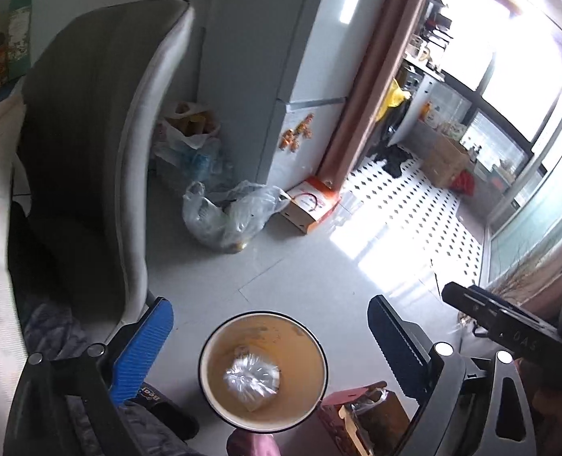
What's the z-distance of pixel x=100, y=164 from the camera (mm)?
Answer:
291mm
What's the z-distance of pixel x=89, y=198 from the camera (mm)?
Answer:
372mm
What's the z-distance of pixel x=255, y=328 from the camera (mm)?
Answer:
507mm
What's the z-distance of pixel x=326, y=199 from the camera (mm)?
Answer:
1210mm
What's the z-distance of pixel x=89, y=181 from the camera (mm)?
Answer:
345mm
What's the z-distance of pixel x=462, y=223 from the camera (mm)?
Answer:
1759mm
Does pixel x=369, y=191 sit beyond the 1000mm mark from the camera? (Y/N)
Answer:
Y
